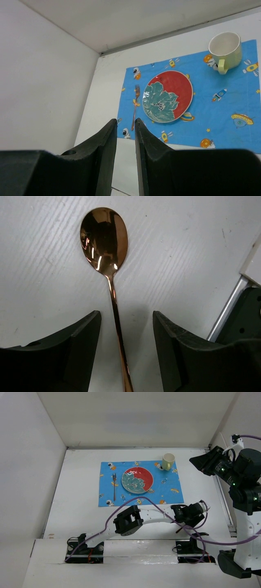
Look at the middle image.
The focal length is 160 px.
Question: Current distance from fingertips to the metal rail seen at <226, 309>? Answer in a sentence.
Answer: The fingertips are 11.4 cm from the metal rail seen at <226, 309>.

Question: Would you say the copper spoon seen at <104, 237> is less than 9 cm from the gripper's fingertips?
Answer: yep

